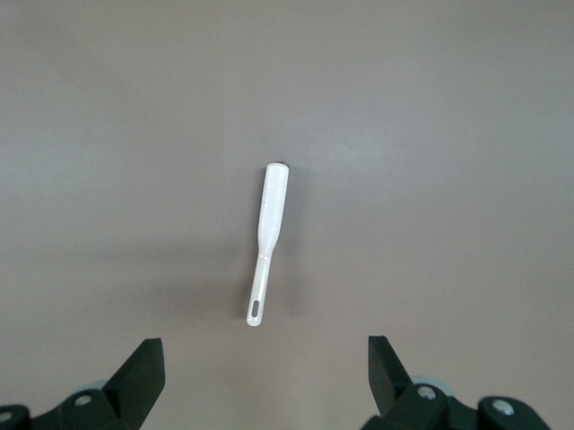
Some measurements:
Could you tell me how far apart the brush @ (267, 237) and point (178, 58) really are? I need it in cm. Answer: 35.8
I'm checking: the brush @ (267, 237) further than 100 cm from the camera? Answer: No
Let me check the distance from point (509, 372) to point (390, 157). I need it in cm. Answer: 48.1
